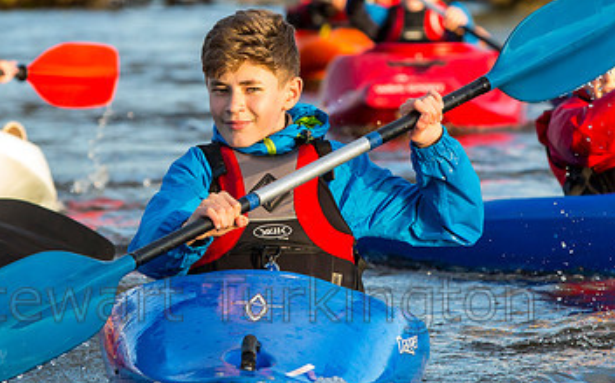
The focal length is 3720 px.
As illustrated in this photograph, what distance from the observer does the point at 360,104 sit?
1827 cm

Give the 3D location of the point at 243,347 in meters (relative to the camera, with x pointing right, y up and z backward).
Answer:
(-0.13, -0.33, -7.80)

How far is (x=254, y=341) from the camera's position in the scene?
780 centimetres

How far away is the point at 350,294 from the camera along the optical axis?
8.39m

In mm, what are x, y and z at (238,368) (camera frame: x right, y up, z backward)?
(-145, -371, -7812)

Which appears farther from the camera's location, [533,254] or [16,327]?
[533,254]

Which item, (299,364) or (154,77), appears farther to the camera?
(154,77)

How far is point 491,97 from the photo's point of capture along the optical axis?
1861 cm

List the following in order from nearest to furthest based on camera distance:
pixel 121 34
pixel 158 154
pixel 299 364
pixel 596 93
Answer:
pixel 299 364, pixel 596 93, pixel 158 154, pixel 121 34

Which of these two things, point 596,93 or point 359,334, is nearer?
point 359,334

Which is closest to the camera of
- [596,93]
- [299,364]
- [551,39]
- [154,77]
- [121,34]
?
[299,364]

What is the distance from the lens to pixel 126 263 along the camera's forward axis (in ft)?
27.4

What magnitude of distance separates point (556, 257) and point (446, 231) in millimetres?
3712

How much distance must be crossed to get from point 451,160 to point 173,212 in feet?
2.12

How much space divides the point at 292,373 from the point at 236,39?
0.85m

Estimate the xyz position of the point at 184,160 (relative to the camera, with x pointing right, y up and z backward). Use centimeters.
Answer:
(-29, 7, -863)

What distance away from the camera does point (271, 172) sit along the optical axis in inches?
338

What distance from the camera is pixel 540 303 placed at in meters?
11.4

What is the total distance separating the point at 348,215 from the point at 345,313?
53 centimetres

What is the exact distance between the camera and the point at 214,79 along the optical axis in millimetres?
8393

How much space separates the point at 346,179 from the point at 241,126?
34 centimetres

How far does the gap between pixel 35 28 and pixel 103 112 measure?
30.6 feet

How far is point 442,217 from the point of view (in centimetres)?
840
